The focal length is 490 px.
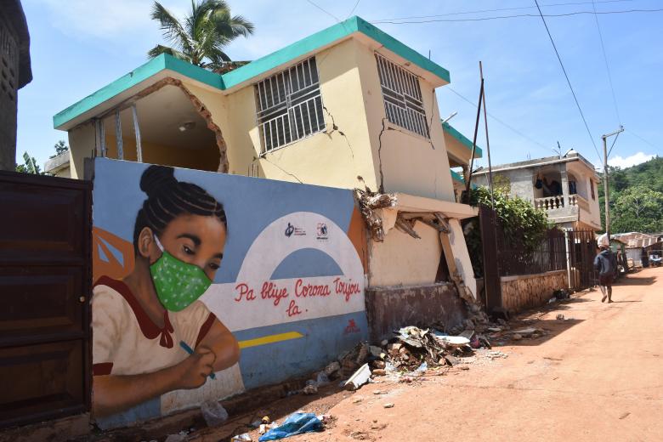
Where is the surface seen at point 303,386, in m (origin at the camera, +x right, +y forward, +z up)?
(-0.36, 6.21, -2.07)

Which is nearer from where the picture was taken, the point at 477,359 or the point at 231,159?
the point at 477,359

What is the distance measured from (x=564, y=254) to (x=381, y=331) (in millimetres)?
13500

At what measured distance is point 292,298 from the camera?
6.40m

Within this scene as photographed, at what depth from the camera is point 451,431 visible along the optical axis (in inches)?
163

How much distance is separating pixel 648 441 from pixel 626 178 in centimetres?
6358

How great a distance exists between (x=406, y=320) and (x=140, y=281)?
492cm

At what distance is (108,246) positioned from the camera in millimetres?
4531

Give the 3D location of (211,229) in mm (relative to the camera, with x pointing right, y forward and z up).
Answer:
(-1336, 5500, -90)

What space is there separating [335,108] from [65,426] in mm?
6444

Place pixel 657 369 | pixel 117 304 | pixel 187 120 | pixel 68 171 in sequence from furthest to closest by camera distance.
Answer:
pixel 68 171
pixel 187 120
pixel 657 369
pixel 117 304

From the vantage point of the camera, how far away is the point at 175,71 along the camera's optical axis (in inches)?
348

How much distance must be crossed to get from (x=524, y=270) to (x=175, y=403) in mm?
11776

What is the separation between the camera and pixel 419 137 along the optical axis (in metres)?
10.1

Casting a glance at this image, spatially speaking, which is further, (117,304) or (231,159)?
(231,159)

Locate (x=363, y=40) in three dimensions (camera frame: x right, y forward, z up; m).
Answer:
(0.56, 8.70, 3.18)

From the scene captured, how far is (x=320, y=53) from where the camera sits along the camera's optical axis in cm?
901

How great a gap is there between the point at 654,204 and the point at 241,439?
53.1 m

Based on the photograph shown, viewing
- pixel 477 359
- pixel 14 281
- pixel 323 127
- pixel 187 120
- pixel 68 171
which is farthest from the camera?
pixel 68 171

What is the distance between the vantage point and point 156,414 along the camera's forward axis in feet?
15.4

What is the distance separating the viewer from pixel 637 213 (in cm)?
4812

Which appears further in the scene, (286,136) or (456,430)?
(286,136)

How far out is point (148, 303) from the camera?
481cm
